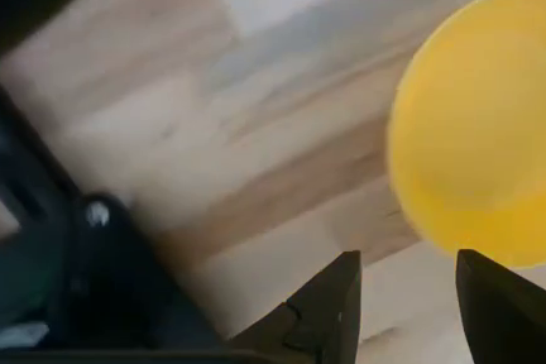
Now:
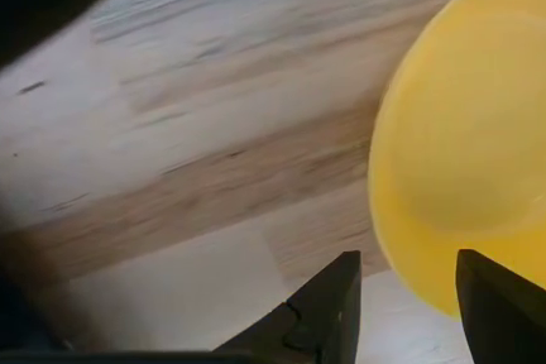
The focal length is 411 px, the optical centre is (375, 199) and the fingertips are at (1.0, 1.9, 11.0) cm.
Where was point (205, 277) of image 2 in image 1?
[286, 256]
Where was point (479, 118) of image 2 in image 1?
[477, 112]
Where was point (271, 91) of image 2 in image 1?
[319, 114]
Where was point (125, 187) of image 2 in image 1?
[229, 194]
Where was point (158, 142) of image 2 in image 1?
[247, 159]
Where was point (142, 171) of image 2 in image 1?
[238, 181]
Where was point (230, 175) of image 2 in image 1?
[297, 177]
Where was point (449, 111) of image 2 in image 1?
[452, 111]
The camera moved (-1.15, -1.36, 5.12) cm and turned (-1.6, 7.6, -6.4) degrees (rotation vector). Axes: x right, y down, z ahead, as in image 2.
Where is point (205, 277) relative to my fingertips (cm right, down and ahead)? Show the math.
Same point in image 1: (286, 256)
Lens distortion: small
Without the rotation = (286, 256) rotated by (1.6, -7.6, 6.4) degrees = (222, 233)
Parallax in y = 233 − 277 = -44 px
Pixels from centre = 233 − 199 = 34 px
Depth = (focal length × move down − pixels from centre × move ahead) / parallax = (411 × (-1.36) − 34 × 5.12) / (-44) = (-558.96 − 174.08) / (-44) = -733.04 / (-44) = 16.7 cm
Right of the camera = (x − centre x) × depth / focal length = (205 − 375) × 16.7 / 411 = -6.9 cm
Down from the camera = (y − centre y) × depth / focal length = (277 − 199) × 16.7 / 411 = 3.2 cm
From the fingertips = (right, down, depth) − fingertips = (-6.9, 3.2, 16.7) − (1.0, 1.9, 11.0) = (-7.9, 1.3, 5.7) cm
Between the fingers? no
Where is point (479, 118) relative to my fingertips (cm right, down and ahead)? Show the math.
Same point in image 1: (477, 112)
Lens distortion: small
Without the rotation = (477, 112) rotated by (1.6, -7.6, 6.4) degrees = (431, 111)
Parallax in x = 431 − 479 = -48 px
Pixels from centre = 431 − 375 = 56 px
Depth = (focal length × move right − pixels from centre × move ahead) / parallax = (411 × (-1.15) − 56 × 5.12) / (-48) = (-472.65 − 286.72) / (-48) = -759.37 / (-48) = 15.8 cm
Right of the camera = (x − centre x) × depth / focal length = (479 − 375) × 15.8 / 411 = 4.0 cm
Down from the camera = (y − centre y) × depth / focal length = (118 − 199) × 15.8 / 411 = -3.1 cm
From the fingertips = (right, down, depth) − fingertips = (4.0, -3.1, 15.8) − (1.0, 1.9, 11.0) = (3.0, -5.0, 4.8) cm
Between the fingers? no
